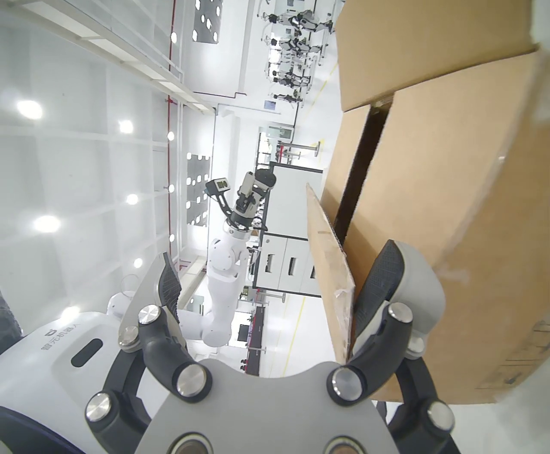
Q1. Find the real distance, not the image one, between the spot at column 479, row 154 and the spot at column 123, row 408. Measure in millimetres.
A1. Approximately 165 millimetres.

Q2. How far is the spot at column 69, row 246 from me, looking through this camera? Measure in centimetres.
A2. Approximately 331.8 centimetres.

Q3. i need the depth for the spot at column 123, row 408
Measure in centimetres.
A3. Approximately 6.0 centimetres.

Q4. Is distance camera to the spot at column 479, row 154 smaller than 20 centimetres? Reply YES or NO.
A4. YES.

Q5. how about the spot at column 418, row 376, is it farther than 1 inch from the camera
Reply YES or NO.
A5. YES.

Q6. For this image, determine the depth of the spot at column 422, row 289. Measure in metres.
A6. Approximately 0.071 metres.

